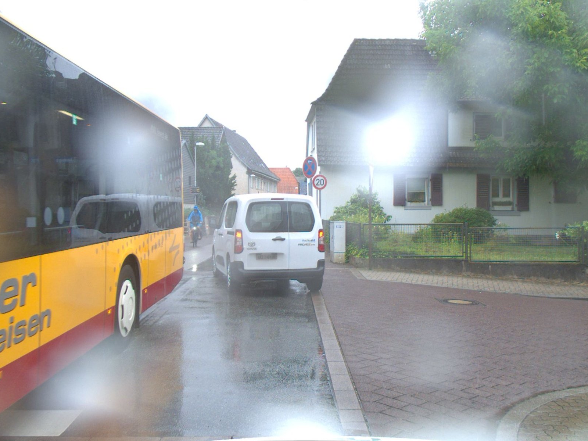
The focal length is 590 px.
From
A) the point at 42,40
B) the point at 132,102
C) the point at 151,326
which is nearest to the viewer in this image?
the point at 42,40

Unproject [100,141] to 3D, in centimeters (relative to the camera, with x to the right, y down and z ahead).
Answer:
(-317, -123, 977)

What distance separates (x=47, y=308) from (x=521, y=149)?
65.4 ft

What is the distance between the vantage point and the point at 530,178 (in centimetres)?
2453

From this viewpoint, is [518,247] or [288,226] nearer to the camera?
[288,226]

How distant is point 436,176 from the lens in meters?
24.6

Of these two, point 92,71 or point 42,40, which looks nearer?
point 42,40

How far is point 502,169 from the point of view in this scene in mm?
24361

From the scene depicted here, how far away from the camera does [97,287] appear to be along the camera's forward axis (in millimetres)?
5392

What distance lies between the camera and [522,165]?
80.0 ft

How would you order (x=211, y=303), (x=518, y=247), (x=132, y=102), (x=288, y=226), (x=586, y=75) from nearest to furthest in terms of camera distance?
1. (x=132, y=102)
2. (x=211, y=303)
3. (x=288, y=226)
4. (x=586, y=75)
5. (x=518, y=247)

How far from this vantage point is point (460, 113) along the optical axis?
25.1 metres

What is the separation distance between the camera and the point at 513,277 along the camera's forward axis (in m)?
14.2

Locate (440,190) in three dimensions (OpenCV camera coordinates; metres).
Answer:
(6.09, -1.18, 24.64)

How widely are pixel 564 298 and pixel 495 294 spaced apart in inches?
60.3

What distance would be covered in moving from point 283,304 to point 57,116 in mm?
6485

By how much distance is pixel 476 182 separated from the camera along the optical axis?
24726mm

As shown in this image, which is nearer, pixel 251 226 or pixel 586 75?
pixel 251 226

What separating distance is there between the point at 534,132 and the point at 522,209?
4.43 metres

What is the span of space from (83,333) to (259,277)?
5.47 meters

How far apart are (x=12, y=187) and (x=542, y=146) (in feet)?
73.7

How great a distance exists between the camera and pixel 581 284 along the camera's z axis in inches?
533

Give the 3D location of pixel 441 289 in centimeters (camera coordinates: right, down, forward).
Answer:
(304, 136, 1220)
